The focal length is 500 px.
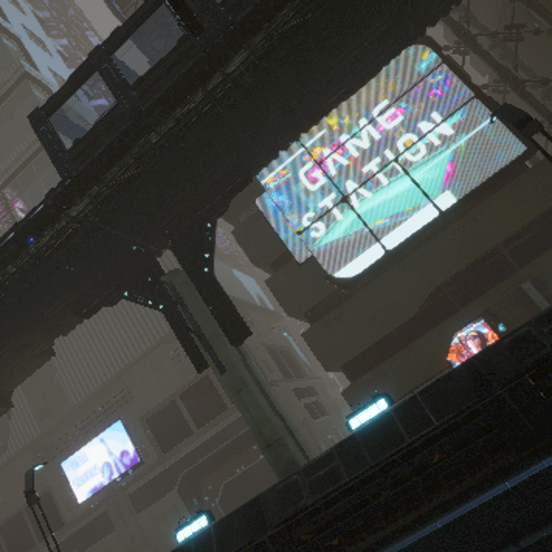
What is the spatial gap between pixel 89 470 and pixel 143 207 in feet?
67.2

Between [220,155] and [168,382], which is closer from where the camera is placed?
[220,155]

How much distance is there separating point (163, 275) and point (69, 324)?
200 inches

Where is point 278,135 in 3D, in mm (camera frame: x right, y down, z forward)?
(4, -4573, 16812)

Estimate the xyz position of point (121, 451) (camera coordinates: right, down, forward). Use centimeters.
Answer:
(-923, 1052, 2822)

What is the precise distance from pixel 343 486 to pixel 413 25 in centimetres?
1381

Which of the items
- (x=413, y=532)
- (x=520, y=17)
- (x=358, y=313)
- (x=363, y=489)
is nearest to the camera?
(x=413, y=532)

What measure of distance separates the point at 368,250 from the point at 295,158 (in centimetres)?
550

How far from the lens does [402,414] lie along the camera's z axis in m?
11.0

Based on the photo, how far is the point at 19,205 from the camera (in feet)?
115

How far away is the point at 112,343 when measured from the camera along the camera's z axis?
30.0m

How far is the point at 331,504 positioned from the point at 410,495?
1707mm

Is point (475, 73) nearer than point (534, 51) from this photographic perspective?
No

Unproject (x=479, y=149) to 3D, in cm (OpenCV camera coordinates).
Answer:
(802, -494, 2088)

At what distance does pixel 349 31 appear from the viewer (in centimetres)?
1473

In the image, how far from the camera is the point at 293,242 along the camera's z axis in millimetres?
22667

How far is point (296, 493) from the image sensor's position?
11187 millimetres

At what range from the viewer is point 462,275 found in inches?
856

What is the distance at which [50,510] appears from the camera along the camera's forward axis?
1159 inches

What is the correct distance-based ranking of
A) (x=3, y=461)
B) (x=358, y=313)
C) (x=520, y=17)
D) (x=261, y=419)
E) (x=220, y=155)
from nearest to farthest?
(x=261, y=419), (x=220, y=155), (x=358, y=313), (x=520, y=17), (x=3, y=461)

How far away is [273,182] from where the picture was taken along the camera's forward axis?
23324mm

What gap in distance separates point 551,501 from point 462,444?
70.1 inches

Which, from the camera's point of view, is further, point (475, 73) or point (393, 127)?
point (475, 73)
